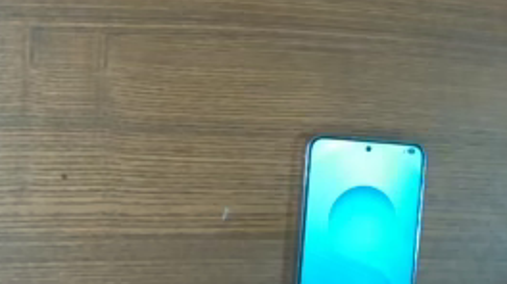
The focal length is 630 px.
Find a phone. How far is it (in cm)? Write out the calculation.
Location: (362, 173)
Endpoints: (299, 265), (414, 274)
Apparent size = √((414 − 299)² + (274 − 265)²) = 115 px
Actual size ≈ 6.8 cm
Depth = focal length × actual size / apparent size = 630 × 6.8 / 115 = 37.3 cm
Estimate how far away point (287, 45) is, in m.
0.341
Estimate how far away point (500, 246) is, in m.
0.379
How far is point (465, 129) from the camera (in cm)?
36.9
